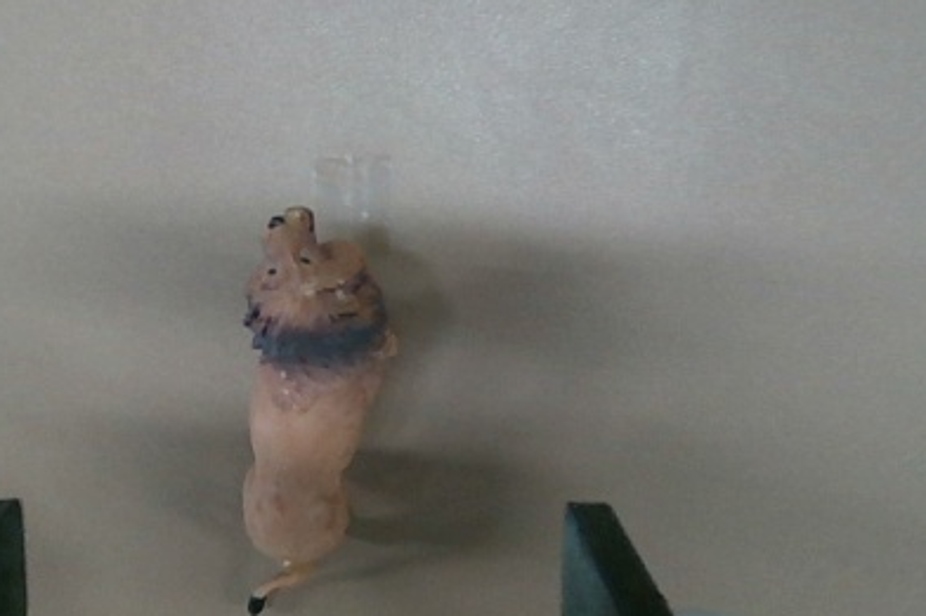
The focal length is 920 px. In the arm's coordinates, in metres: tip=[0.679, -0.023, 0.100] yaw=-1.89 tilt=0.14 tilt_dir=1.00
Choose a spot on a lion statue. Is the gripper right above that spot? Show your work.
Lion statue: pixel (305, 411)
Going straight down, the gripper lands at: (345, 423)
Gap right in the image ≈ -0.009 m
Gap up in the image ≈ 0.004 m
Image right, in the arm's axes = (cos(yaw), sin(yaw)) = (cos(-1.89), sin(-1.89)) = (-0.314, -0.949)
Image up, in the arm's axes = (-sin(yaw), cos(yaw)) = (0.949, -0.314)
Move = gap right × image right + gap up × image up = -0.009 × (-0.314, -0.949) + 0.004 × (0.949, -0.314) = (0.007, 0.007) m
New position = tip + move = (0.679, -0.023) + (0.007, 0.007) = (0.686, -0.016) m
Distance to move = √(0.007² + 0.007²) = 0.010 m
Lined up (within 0.02 m)? 0.010 < 0.02, so yes
